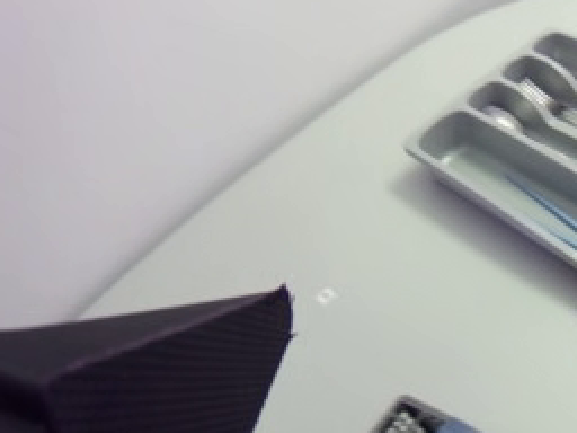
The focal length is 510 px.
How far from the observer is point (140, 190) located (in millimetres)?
698

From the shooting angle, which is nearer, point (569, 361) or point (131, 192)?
point (569, 361)

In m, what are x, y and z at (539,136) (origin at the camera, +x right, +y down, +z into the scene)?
(0.297, -0.095, 0.550)

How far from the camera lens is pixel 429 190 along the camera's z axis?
583 millimetres

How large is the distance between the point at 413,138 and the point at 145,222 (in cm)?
40.1

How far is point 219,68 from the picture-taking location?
66.4 cm

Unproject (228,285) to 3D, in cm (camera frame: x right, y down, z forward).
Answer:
(-7.6, 8.4, 62.7)

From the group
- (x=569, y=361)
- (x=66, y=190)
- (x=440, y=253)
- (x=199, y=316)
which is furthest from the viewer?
(x=66, y=190)

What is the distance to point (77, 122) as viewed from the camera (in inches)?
23.77

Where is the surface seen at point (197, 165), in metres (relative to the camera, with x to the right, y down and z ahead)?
(-0.133, -0.070, 0.726)

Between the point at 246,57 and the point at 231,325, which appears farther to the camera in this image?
the point at 246,57

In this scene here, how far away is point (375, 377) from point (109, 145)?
1.421ft

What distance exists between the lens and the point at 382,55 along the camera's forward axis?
0.78 meters

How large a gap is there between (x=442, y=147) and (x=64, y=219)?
1.668 feet

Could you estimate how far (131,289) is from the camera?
702 millimetres

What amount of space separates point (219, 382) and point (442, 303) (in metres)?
0.44

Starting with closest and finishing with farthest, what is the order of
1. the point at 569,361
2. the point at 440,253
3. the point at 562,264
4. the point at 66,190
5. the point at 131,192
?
the point at 569,361 < the point at 562,264 < the point at 440,253 < the point at 66,190 < the point at 131,192

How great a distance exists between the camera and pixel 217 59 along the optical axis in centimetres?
65.8

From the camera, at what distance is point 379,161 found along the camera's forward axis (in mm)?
646

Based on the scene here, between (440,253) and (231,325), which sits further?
(440,253)

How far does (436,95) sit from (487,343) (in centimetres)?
38.2

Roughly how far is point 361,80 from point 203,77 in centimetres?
26.8

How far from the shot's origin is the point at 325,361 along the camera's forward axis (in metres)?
0.51
